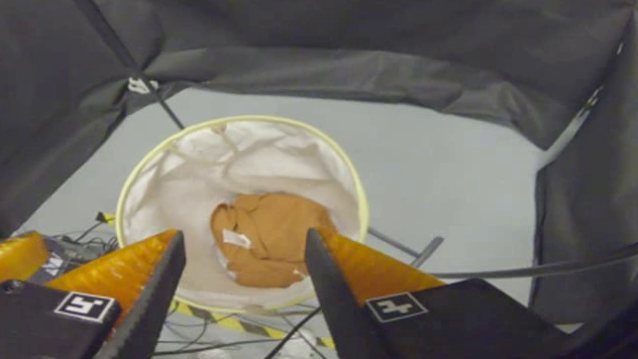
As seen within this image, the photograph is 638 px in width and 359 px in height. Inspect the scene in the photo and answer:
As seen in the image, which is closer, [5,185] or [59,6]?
[59,6]

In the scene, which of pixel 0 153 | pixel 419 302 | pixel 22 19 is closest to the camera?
pixel 419 302

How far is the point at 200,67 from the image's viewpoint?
858 mm

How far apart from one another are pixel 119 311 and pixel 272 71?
36.35 inches

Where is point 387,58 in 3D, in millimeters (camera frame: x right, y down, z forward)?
(215, -374, 770)

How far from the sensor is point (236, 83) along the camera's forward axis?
91.5cm

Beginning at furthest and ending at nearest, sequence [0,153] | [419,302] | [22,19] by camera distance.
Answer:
[0,153], [22,19], [419,302]

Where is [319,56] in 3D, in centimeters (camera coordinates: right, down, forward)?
(1.7, -41.0, 82.6)

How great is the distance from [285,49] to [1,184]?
1.329 metres

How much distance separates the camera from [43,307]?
0.050 m

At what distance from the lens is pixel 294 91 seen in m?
0.905

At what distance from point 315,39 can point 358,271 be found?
79.1cm

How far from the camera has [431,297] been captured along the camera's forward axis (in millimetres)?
89

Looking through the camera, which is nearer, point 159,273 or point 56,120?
point 159,273

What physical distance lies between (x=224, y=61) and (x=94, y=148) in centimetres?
74.5

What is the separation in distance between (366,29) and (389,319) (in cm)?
79.1

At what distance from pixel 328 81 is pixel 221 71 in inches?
13.75

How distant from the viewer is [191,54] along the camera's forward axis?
814mm

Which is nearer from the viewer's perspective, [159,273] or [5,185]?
[159,273]

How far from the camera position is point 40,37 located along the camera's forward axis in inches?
18.01

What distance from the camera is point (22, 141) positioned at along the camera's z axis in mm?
751

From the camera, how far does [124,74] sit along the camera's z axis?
79.5 centimetres

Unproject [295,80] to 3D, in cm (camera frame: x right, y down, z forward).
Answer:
(-6.3, -34.5, 88.9)
